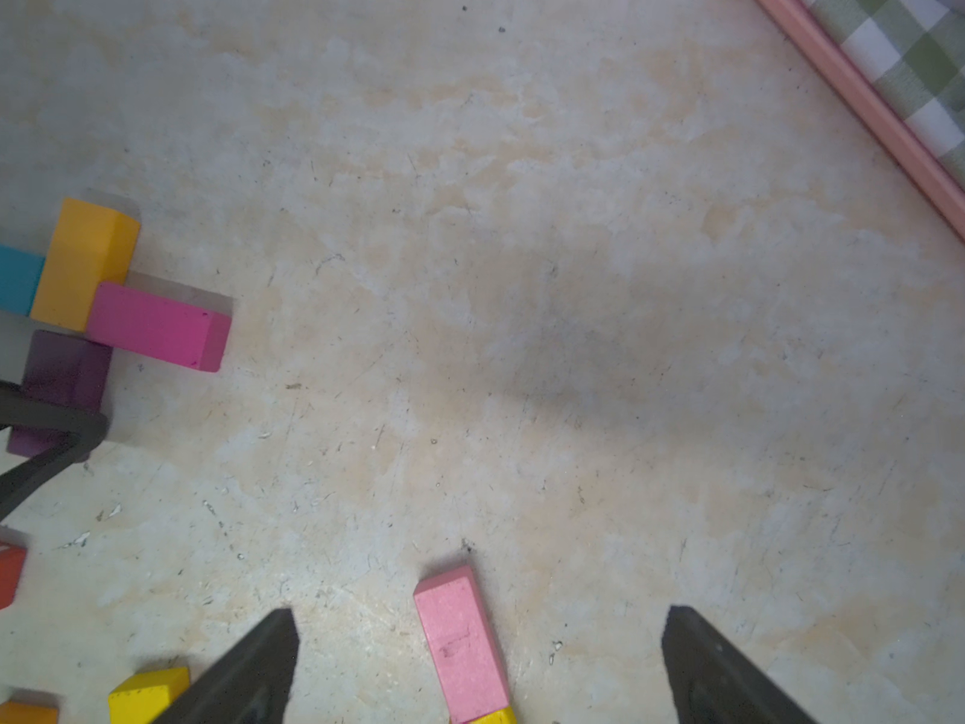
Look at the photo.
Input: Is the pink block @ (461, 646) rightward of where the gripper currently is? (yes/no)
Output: no
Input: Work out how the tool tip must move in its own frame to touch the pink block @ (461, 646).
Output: 1.2 cm left; 10.0 cm down; 5.4 cm forward
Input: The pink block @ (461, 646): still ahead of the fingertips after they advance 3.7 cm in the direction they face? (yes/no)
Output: yes
